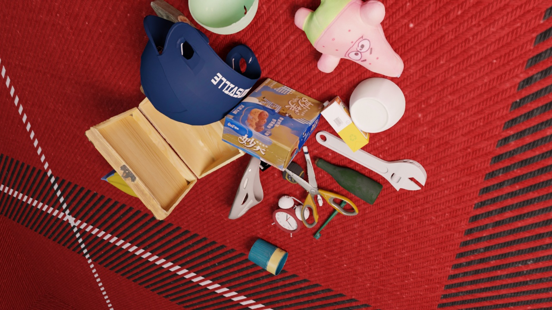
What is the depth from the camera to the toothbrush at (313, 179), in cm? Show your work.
Edges: (302, 146), (320, 206)
Physical size across the view ≈ 16.6 cm
Apparent size = √((320 - 302)² + (206 - 146)²) = 63 px
Focal length ≈ 400 px
Depth = focal length · physical size / apparent size = 400 · 16.6 / 63 = 105.4 cm
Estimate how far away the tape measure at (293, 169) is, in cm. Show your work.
Edges: (300, 165), (287, 181)
Physical size across the view ≈ 5.3 cm
Apparent size = √((300 - 287)² + (181 - 165)²) = 21 px
Depth = focal length · physical size / apparent size = 400 · 5.3 / 21 = 101.0 cm
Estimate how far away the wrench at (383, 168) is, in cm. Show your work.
Edges: (316, 140), (427, 177)
Physical size across the view ≈ 27.3 cm
Apparent size = √((427 - 316)² + (177 - 140)²) = 117 px
Depth = focal length · physical size / apparent size = 400 · 27.3 / 117 = 93.3 cm
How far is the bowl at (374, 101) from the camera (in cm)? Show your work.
Edges: (349, 105), (405, 105)
Physical size across the view ≈ 11.8 cm
Apparent size = 405 - 349 = 56 px
Depth = focal length · physical size / apparent size = 400 · 11.8 / 56 = 84.3 cm
